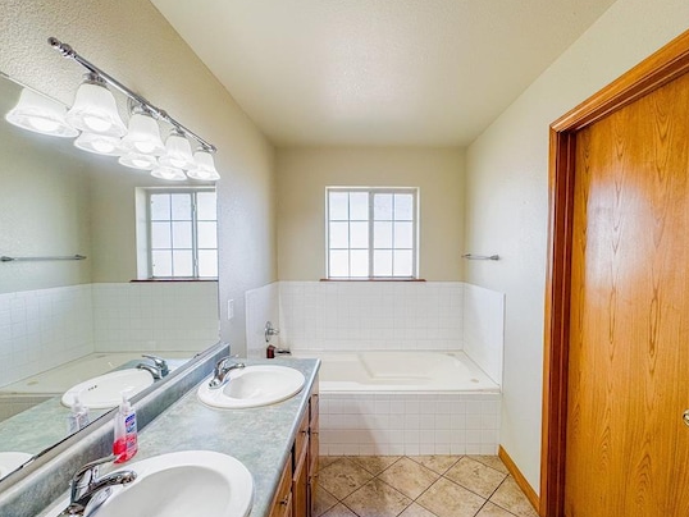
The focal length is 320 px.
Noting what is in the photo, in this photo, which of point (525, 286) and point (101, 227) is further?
point (525, 286)

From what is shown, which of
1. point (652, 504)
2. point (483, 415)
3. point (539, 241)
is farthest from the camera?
point (483, 415)

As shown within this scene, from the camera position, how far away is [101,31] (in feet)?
3.91

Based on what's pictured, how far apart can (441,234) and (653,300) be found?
2.14 m

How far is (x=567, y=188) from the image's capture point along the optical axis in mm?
1633

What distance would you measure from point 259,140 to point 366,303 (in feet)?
5.84

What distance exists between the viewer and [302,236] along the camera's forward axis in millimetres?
3330

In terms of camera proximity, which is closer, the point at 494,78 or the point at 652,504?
the point at 652,504

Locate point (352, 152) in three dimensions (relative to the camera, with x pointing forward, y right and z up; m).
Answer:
(3.26, 0.10, 1.04)

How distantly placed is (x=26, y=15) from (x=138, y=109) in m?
0.38

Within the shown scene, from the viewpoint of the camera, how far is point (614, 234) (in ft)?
4.46

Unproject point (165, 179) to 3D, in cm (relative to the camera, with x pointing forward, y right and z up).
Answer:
(156, -81, 36)

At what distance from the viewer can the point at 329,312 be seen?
3.28m

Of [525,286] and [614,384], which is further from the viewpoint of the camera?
[525,286]

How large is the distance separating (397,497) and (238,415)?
128 cm

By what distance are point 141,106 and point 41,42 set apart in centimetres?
34

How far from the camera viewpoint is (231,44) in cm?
165

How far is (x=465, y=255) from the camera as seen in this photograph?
122 inches

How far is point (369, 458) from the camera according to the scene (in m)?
2.29

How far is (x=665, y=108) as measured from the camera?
1.13m

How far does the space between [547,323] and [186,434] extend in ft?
5.79

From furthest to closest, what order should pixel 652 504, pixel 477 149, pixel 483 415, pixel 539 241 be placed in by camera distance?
pixel 477 149 > pixel 483 415 > pixel 539 241 > pixel 652 504

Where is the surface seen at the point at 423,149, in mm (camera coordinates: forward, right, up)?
(3223, 800, 1085)
